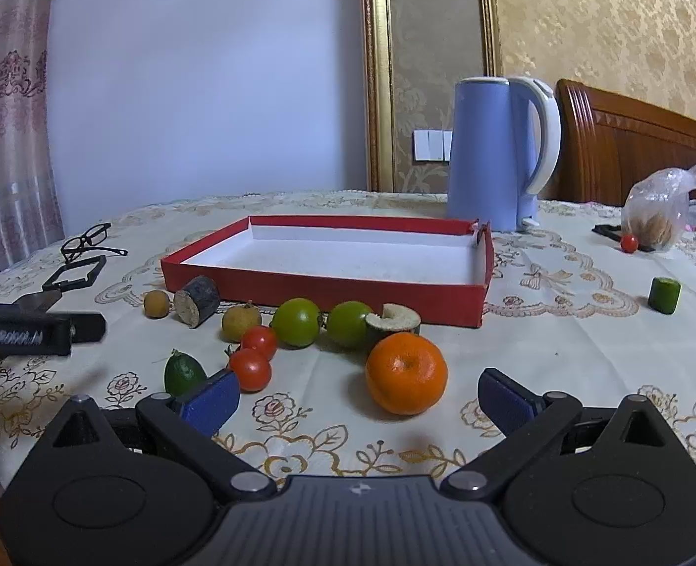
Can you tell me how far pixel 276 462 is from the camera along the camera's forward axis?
0.166 m

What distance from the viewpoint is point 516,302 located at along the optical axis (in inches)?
11.83

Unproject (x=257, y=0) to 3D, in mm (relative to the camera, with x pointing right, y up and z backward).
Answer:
(-294, 891, -894)

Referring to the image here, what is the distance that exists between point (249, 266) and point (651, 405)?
0.395 m

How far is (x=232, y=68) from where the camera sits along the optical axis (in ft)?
3.218

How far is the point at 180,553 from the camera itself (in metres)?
0.037

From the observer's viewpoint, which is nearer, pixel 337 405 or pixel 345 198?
pixel 337 405

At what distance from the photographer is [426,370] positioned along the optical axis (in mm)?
181

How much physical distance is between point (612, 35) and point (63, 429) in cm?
159.6

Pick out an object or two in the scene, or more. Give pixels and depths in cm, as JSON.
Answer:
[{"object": "tabletop", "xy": [562, 330], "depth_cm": 25.4}, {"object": "orange", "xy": [407, 372], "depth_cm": 18.2}, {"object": "tomatoes", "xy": [250, 368], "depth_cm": 21.2}, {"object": "kettle", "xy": [500, 159], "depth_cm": 47.3}, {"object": "red tray", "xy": [324, 295], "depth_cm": 29.5}]

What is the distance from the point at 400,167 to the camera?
3.377 feet

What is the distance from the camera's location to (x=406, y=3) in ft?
2.766

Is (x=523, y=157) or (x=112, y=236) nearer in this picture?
(x=523, y=157)

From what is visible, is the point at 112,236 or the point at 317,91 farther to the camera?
the point at 317,91

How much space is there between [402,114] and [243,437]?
39.01 inches

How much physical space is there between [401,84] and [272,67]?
400 mm

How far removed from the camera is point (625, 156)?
937mm

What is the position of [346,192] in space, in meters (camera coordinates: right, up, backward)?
(-0.005, 0.205, -0.820)
